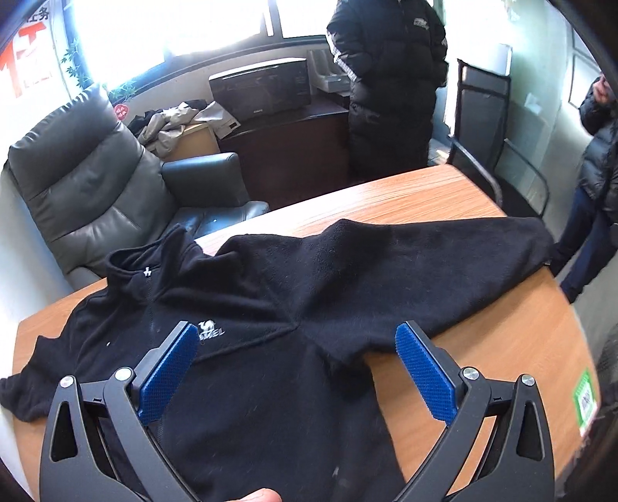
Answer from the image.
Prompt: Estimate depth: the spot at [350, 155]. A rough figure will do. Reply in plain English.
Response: Looks like 124 cm.

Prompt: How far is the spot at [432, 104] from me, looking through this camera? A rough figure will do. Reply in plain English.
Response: Close to 83 cm.

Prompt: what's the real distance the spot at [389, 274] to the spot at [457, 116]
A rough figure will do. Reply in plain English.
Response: It's about 98 cm.

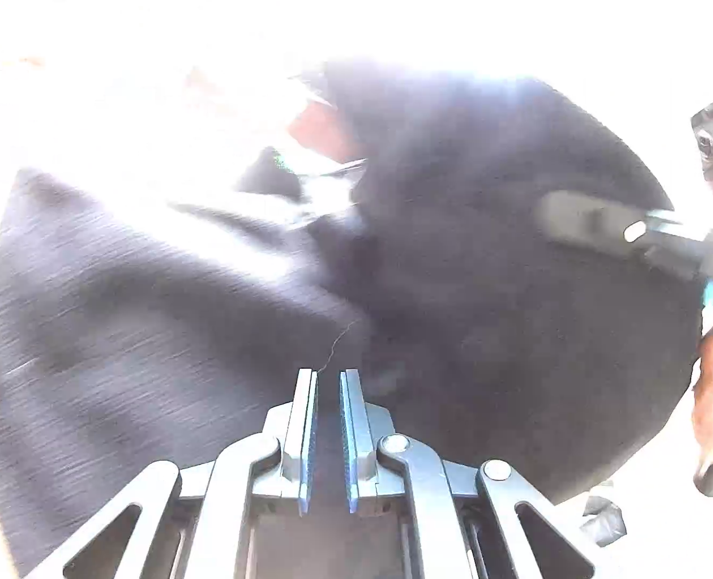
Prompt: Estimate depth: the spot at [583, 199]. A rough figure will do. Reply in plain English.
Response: Looks like 11 cm.

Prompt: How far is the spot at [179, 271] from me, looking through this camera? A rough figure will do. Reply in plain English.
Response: Close to 12 cm.

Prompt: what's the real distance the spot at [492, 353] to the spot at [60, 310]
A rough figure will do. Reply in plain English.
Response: It's about 18 cm.

